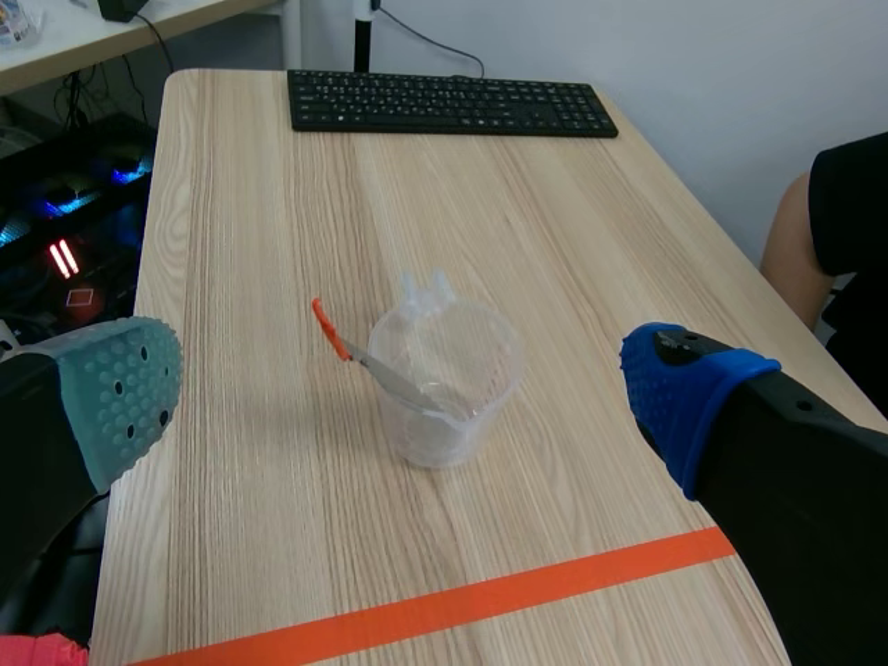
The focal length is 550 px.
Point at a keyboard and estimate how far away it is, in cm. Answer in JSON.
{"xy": [328, 100], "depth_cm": 63.1}
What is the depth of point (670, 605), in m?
0.333
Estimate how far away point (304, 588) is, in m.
0.309
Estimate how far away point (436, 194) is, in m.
0.570
